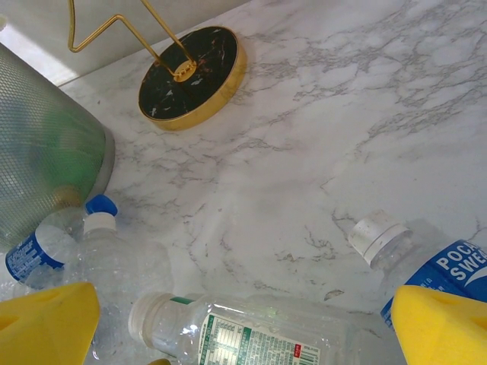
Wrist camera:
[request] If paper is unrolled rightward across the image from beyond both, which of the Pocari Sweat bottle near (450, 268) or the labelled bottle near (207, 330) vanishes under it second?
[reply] the Pocari Sweat bottle
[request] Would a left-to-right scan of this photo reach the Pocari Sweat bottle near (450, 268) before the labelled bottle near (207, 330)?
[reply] no
